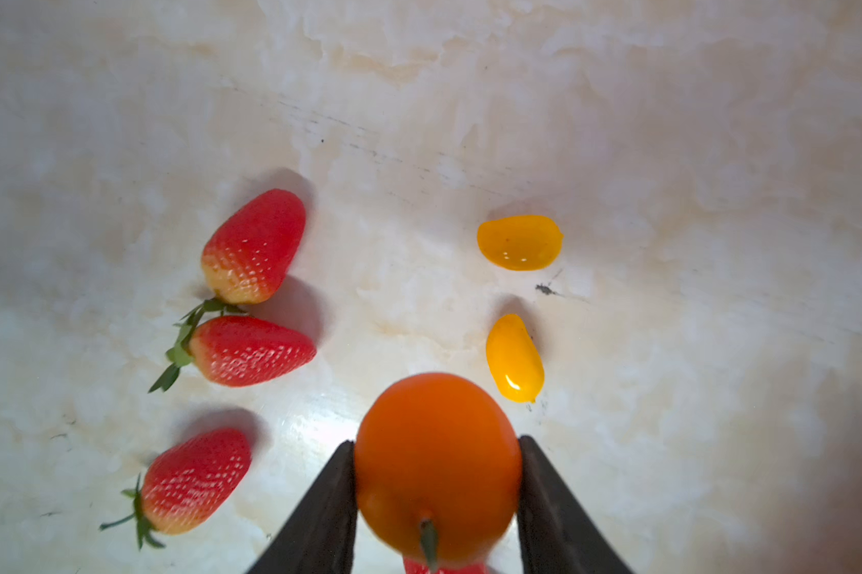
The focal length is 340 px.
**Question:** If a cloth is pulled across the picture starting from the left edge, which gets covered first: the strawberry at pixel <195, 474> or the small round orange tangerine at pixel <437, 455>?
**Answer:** the strawberry

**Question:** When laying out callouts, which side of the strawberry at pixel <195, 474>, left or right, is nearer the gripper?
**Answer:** right

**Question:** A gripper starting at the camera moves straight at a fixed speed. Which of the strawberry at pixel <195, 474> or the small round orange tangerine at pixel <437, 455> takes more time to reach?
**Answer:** the strawberry

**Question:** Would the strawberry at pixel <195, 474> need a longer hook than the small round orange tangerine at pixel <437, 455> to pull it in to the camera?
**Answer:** yes

